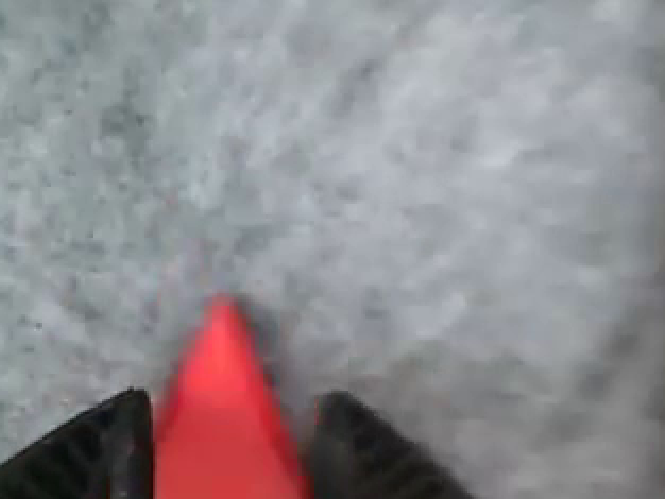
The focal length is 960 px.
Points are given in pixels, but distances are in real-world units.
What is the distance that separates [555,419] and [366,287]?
0.033m

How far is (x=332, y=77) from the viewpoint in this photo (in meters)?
0.108

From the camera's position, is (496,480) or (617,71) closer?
(617,71)

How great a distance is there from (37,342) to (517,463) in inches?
2.68

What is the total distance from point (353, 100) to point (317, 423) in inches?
1.62

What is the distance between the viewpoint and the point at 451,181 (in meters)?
0.115

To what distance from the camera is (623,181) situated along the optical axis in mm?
116

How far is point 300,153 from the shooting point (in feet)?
0.370

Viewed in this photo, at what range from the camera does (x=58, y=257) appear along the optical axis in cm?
11.8

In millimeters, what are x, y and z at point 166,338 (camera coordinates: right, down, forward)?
(-22, 12, 124)

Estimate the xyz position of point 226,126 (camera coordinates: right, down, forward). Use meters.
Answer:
(-0.012, -0.014, 0.111)

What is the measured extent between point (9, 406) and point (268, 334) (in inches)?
1.50

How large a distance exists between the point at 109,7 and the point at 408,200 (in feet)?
0.135

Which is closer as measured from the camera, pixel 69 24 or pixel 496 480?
pixel 69 24

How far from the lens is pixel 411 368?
0.128 meters

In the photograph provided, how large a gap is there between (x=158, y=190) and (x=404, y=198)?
0.097 feet

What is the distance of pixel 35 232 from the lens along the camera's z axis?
11.6cm

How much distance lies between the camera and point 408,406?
0.428 feet

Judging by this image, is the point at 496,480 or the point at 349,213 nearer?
the point at 349,213

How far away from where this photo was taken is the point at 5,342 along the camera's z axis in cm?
12.3

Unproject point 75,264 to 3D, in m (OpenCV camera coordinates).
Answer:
(-0.032, 0.002, 0.118)
